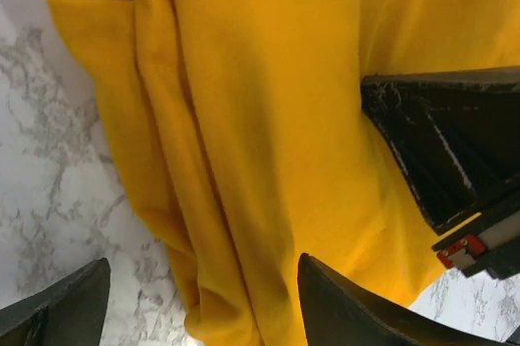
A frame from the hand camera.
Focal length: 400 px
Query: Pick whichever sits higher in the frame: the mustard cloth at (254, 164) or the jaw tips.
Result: The mustard cloth at (254, 164).
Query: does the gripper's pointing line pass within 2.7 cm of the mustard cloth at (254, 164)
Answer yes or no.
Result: No.
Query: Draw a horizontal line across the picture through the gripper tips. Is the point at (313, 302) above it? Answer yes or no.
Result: No.
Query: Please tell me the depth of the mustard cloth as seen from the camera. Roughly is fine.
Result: 13 cm.
